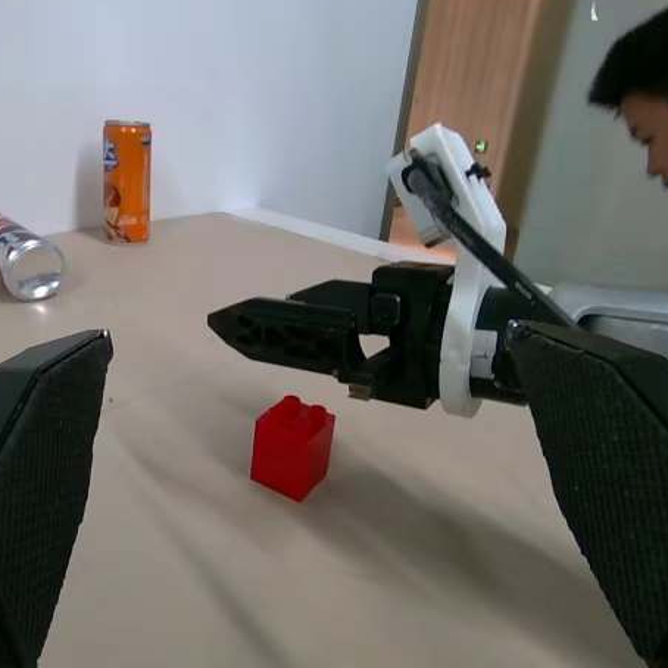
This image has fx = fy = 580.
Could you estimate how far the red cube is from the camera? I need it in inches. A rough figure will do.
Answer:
11
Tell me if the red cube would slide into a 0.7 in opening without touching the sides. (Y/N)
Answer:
N
